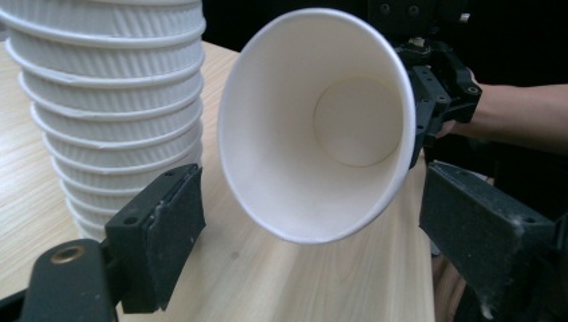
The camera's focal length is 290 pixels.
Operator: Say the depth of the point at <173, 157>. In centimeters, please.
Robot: 14.9 centimeters
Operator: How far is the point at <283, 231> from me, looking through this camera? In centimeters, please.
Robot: 10.8 centimeters
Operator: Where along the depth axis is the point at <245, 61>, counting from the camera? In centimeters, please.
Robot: 11.1 centimeters
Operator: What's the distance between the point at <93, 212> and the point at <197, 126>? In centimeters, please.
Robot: 7.1 centimeters
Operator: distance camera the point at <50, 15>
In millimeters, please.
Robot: 97 millimeters
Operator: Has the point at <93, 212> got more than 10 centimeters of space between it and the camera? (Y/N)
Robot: Y
